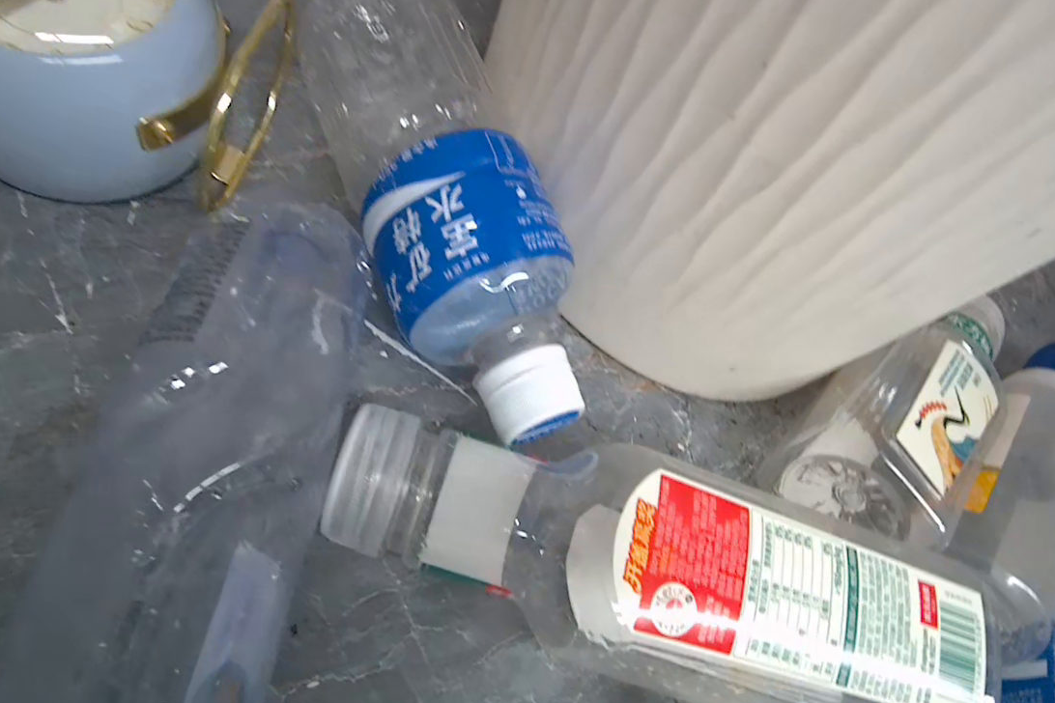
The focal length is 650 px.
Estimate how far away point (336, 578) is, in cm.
20.1
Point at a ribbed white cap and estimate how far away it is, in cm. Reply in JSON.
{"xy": [527, 386], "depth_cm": 20.2}
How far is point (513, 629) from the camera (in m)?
0.22
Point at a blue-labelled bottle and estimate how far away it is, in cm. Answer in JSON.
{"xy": [470, 250], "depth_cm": 19.4}
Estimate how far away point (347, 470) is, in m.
0.18
